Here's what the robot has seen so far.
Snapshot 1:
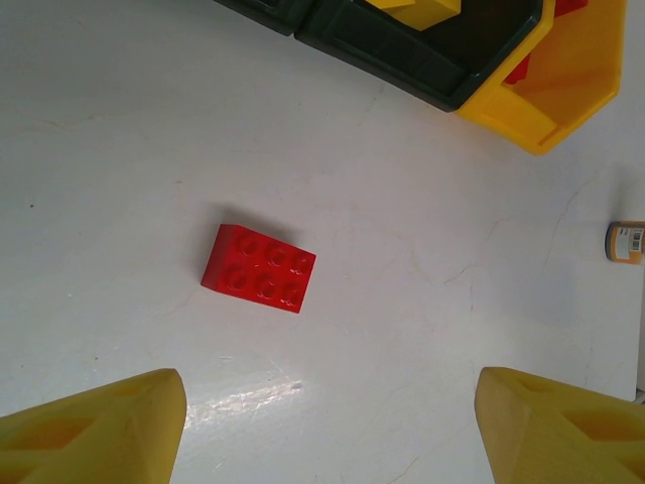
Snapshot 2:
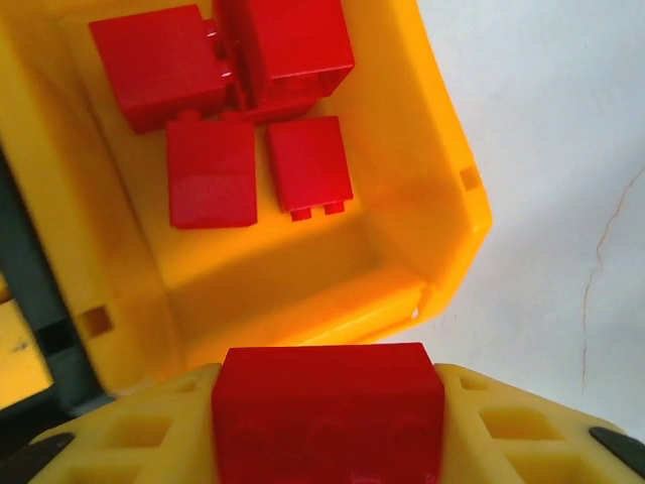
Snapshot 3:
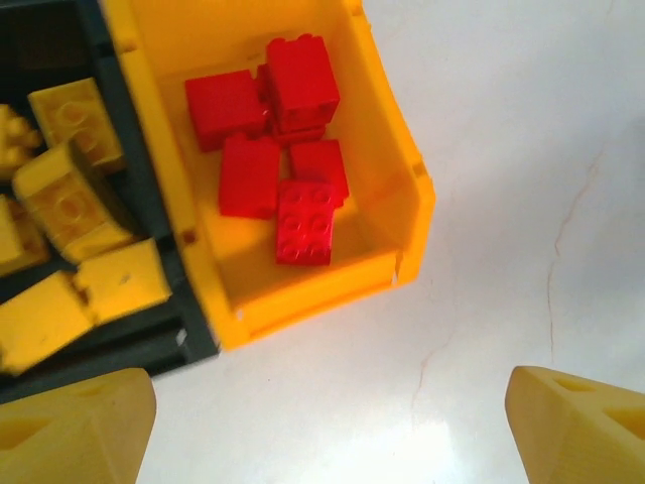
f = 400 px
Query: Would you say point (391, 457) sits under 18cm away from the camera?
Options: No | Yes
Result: No
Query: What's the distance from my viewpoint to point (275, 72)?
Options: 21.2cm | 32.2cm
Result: 21.2cm
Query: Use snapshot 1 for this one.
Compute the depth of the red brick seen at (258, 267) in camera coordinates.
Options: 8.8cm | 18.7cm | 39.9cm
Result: 18.7cm
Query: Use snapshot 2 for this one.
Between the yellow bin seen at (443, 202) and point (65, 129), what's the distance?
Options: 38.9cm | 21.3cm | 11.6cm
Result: 11.6cm
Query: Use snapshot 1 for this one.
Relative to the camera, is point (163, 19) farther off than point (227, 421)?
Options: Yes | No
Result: No
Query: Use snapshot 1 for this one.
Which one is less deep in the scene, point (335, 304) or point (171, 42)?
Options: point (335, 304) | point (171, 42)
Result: point (171, 42)
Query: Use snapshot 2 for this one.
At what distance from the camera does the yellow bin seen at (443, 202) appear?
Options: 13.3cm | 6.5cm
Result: 13.3cm
